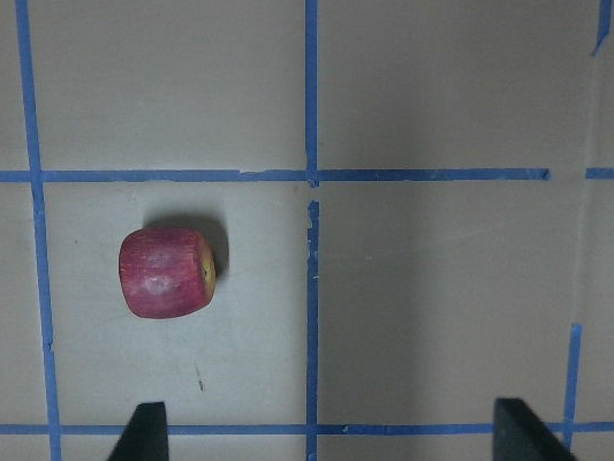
A straight line from the red apple at (167, 272) to the point at (368, 433) would be 25.0cm long.
The scene depth at the red apple at (167, 272) is 40.5cm.
The camera is separated from the point at (434, 352) by 49.5cm.
